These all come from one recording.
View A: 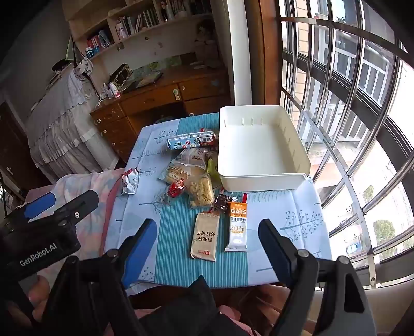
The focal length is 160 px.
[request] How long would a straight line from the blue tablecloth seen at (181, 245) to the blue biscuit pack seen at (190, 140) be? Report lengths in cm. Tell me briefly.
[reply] Estimated: 30.5 cm.
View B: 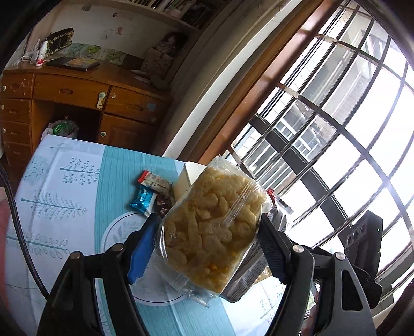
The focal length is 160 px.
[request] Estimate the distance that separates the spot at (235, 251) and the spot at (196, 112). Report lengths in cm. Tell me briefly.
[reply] Best guess: 62.4 cm.
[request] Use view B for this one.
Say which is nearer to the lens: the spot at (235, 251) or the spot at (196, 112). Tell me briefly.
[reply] The spot at (235, 251) is nearer the lens.
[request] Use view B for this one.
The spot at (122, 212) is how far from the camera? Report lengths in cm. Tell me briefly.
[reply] The depth is 29.2 cm.
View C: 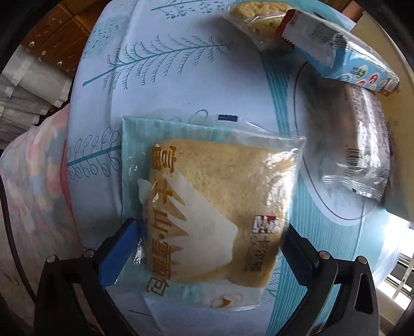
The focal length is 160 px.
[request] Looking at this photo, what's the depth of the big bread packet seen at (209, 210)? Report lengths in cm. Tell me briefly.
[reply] I'd estimate 8.5 cm.
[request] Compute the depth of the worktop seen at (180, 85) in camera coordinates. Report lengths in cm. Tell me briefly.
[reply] 11.1 cm.
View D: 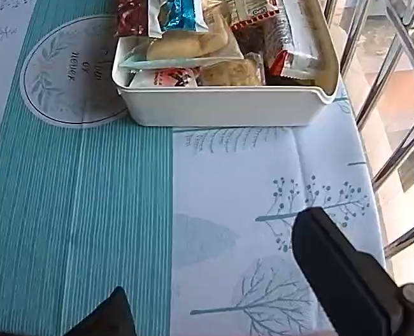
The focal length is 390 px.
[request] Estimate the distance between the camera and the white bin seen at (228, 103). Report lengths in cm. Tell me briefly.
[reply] Estimated at 39.6 cm.
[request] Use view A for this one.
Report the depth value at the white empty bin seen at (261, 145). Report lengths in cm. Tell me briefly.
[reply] I'd estimate 51.3 cm.
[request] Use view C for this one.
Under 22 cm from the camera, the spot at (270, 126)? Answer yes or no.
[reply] Yes
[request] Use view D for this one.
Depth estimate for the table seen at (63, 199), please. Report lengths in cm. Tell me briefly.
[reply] That's 41.8 cm.
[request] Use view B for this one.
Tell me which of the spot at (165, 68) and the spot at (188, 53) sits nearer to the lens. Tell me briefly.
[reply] Going with the spot at (188, 53).
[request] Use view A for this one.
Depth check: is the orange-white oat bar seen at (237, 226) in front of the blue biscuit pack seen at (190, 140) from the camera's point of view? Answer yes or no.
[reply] Yes
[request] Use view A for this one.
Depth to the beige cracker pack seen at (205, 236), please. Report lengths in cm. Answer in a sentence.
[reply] The camera is 35.9 cm from the beige cracker pack seen at (205, 236).
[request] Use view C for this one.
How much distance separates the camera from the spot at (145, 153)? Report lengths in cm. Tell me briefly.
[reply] Roughly 10.6 cm.
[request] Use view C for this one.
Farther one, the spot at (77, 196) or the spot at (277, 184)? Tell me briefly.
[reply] The spot at (77, 196) is more distant.
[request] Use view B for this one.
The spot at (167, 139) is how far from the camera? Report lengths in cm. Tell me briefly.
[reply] It's roughly 72.8 cm from the lens.
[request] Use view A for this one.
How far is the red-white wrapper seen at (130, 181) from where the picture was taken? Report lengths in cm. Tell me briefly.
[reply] Roughly 45.8 cm.
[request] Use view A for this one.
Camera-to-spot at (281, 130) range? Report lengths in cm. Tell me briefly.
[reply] The spot at (281, 130) sits about 53.3 cm away.
